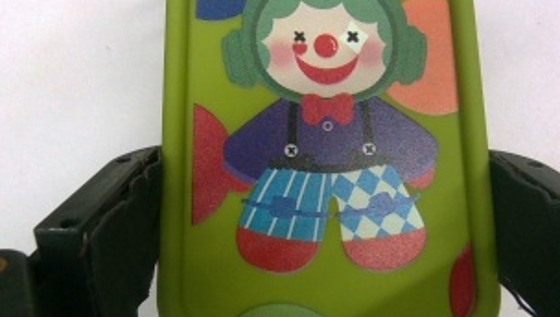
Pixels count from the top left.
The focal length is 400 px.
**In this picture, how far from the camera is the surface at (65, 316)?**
Around 6.4 cm

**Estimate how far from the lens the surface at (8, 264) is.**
Around 5.9 cm

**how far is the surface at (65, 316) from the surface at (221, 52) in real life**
Around 5.8 cm

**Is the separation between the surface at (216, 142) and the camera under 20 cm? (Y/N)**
Y

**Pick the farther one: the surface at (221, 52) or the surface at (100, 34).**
The surface at (100, 34)

